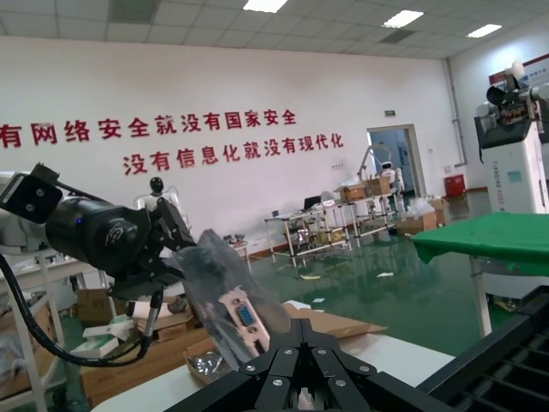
Question: Depth of the spot at <11, 133> from the viewer?
A: 33 feet
B: 21 feet
C: 51 feet
D: 14 feet
Answer: D

Question: What's the spatial distance between the spot at <329, 184> and the spot at <276, 22>?
A: 9 feet
B: 6 feet
C: 14 feet
Answer: A

Question: Along the viewing direction, how far away is the spot at <167, 81>?
A: 27 feet
B: 16 feet
C: 44 feet
Answer: B

Question: What depth would a depth sensor at the camera report for the spot at <379, 27>?
A: 9 feet
B: 13 feet
C: 18 feet
D: 6 feet
Answer: C

Question: How far away from the viewer does the spot at <93, 173> sit?
A: 15 feet
B: 5 feet
C: 3 feet
D: 8 feet
Answer: A

Question: Range to the spot at <276, 22>?
A: 16 feet
B: 10 feet
Answer: A

Question: What's the depth of the spot at <329, 184> in this frame?
A: 20 feet
B: 13 feet
C: 8 feet
Answer: A

